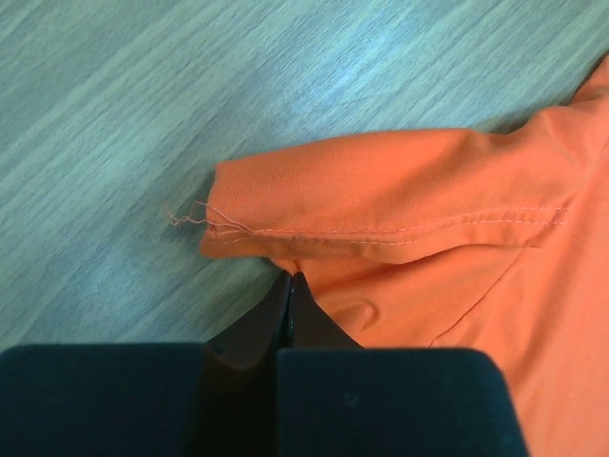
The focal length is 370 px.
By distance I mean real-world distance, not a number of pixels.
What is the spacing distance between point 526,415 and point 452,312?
0.076 meters

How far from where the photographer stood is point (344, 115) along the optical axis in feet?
0.491

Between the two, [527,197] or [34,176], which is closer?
[34,176]

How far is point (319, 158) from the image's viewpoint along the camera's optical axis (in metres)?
0.143

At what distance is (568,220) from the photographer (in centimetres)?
17.7

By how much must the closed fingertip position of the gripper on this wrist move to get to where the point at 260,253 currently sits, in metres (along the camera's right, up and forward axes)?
(-0.013, 0.008, -0.003)

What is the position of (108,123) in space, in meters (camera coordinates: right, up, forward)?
(-0.070, 0.039, 0.130)

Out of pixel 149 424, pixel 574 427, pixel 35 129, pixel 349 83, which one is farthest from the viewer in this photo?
pixel 574 427

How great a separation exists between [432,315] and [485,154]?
0.075 meters

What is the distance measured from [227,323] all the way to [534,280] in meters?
0.148

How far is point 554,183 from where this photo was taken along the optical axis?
0.164m

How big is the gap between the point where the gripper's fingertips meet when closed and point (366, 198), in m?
0.043

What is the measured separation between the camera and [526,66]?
16.5cm

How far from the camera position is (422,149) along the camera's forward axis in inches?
6.10

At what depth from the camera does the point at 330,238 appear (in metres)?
0.150

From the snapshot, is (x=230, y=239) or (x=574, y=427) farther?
(x=574, y=427)

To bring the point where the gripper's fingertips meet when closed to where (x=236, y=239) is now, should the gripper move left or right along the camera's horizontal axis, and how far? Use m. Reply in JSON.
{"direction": "left", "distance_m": 0.021}

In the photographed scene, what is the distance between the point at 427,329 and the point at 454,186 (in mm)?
67

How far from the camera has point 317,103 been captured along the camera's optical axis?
0.146 meters

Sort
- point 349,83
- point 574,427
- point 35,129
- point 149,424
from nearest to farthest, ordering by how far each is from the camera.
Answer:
point 149,424 → point 35,129 → point 349,83 → point 574,427

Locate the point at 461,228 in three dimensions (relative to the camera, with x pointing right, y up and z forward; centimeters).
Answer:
(6.8, 0.2, 16.3)

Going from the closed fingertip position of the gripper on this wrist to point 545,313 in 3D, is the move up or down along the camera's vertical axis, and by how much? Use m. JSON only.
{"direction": "down", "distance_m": 0.024}

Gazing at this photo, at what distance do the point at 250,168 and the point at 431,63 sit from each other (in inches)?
3.47

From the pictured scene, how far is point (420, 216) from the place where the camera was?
6.09 inches

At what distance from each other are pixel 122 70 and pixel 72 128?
26 millimetres

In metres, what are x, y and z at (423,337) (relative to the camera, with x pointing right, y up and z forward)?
(0.054, -0.048, 0.173)
